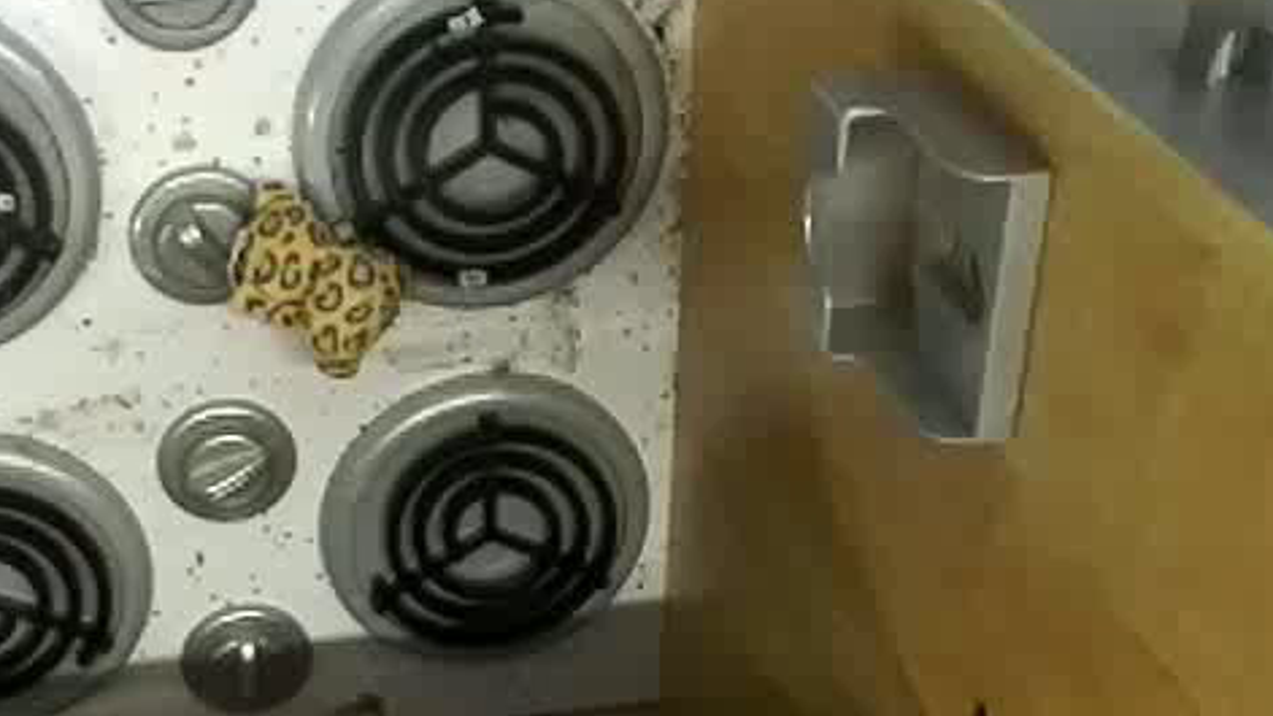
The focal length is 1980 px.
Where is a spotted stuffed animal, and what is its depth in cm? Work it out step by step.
Location: (314, 282)
Opposite edges: (247, 233), (382, 332)
Apparent size = sqrt((382 - 247)^2 + (332 - 233)^2) = 167 px
True size: about 6.2 cm
Distance from the camera = focal length * true size / apparent size = 1980 * 6.2 / 167 = 73.5 cm
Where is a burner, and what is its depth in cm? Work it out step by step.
Location: (482, 98)
Opposite edges: (360, 2), (616, 239)
Apparent size = sqrt((616 - 360)^2 + (239 - 2)^2) = 349 px
True size: about 12.8 cm
Distance from the camera = focal length * true size / apparent size = 1980 * 12.8 / 349 = 72.6 cm
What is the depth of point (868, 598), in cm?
61.5
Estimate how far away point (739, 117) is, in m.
0.67
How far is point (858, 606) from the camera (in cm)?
62.0
